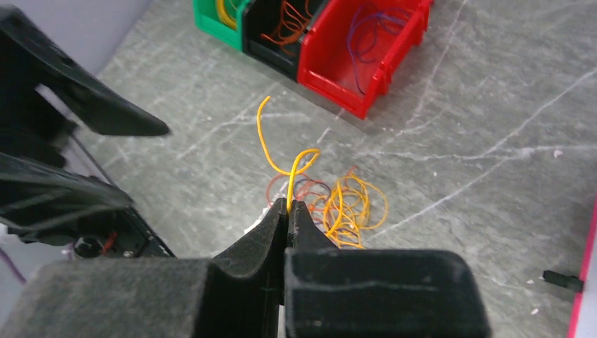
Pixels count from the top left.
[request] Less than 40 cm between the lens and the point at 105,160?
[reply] No.
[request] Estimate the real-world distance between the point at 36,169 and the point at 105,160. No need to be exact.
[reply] About 48 cm.
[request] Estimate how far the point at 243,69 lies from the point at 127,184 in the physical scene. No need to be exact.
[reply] About 30 cm.
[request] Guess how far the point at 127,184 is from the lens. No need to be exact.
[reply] About 57 cm.
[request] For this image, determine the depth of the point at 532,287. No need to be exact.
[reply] About 35 cm.
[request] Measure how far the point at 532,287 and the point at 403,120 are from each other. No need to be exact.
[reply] About 25 cm.
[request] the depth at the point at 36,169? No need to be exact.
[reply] About 18 cm.
